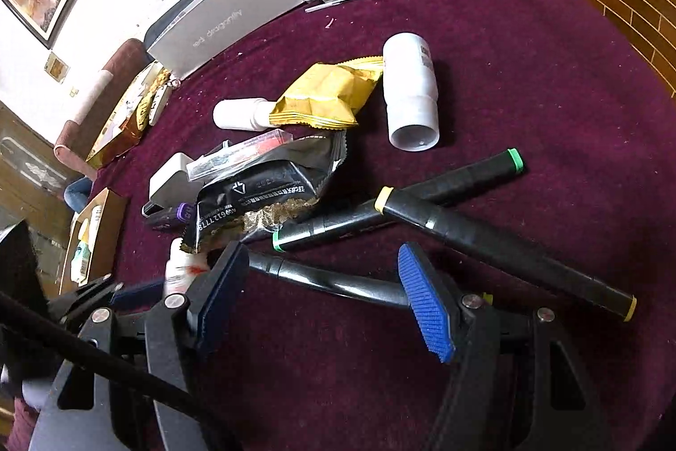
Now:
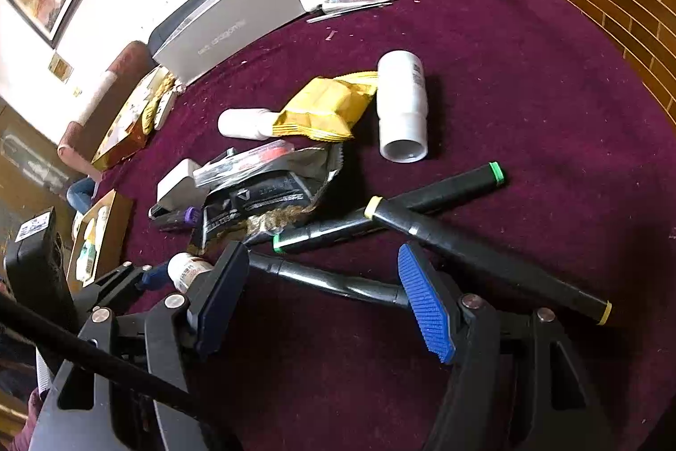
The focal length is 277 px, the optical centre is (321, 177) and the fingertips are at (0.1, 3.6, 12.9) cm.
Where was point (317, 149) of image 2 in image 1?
[319, 138]
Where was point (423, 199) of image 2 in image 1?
[438, 189]
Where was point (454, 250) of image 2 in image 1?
[475, 245]
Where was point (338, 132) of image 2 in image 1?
[342, 118]
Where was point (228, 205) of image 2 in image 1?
[223, 200]
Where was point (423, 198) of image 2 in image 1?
[439, 188]
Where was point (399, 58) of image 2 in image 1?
[406, 40]
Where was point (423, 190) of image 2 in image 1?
[436, 180]
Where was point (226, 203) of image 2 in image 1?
[221, 197]
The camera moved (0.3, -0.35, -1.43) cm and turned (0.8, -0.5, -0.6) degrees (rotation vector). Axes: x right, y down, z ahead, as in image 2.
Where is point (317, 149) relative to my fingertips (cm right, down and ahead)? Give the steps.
Match in image 1: (319, 138)
Lens distortion: small
Without the rotation = (319, 138) rotated by (-0.8, 0.5, 0.6) degrees = (322, 142)
Disparity in y = 142 - 149 = -7 px, too small to triangulate
Estimated depth ≈ 18.3 cm
Right of the camera = (x - centre x) * depth / focal length = (317 - 321) * 18.3 / 277 = -0.3 cm
Down from the camera = (y - centre y) * depth / focal length = (149 - 177) * 18.3 / 277 = -1.8 cm
From the fingertips = (right, down, depth) - fingertips = (-0.3, -1.8, 18.3) - (0.1, 3.6, 12.9) = (-0.4, -5.4, 5.4) cm
If I closed now, would that point be between the fingertips? no
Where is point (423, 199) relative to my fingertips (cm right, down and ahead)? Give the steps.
Match in image 1: (438, 189)
Lens distortion: too large to triangulate
Estimated depth ≈ 14.2 cm
Right of the camera ≈ 5.5 cm
Down from the camera ≈ 1.2 cm
From the fingertips = (right, down, depth) - fingertips = (5.5, 1.2, 14.2) - (0.1, 3.6, 12.9) = (5.4, -2.4, 1.3) cm
If I closed now, would that point be between the fingertips? no
